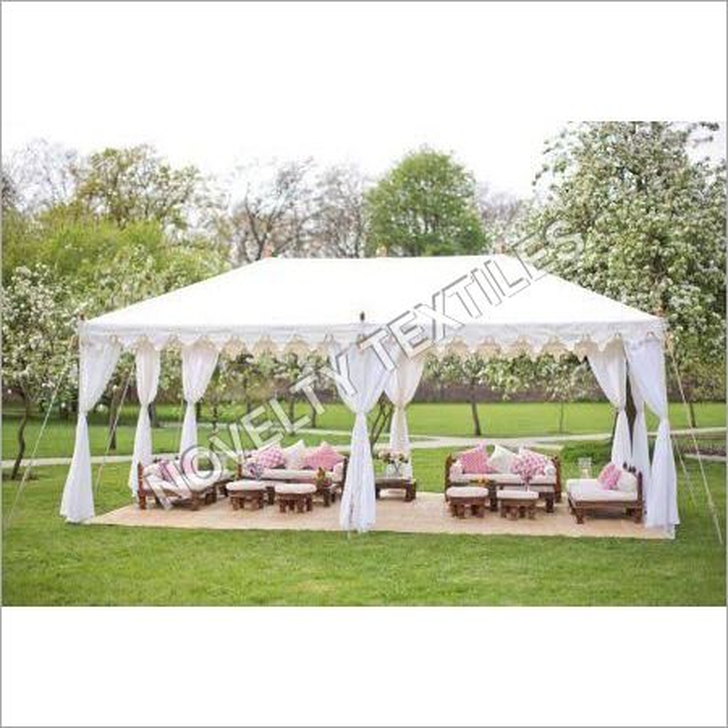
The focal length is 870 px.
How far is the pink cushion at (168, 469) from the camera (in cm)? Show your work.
Opposite edges: (169, 458), (169, 482)
Real size ≈ 28.6 cm
Size in pixels = 482 − 458 = 24 px
Depth = focal length × real size ÷ size in pixels = 870 × 28.6 ÷ 24 = 1036.8 cm
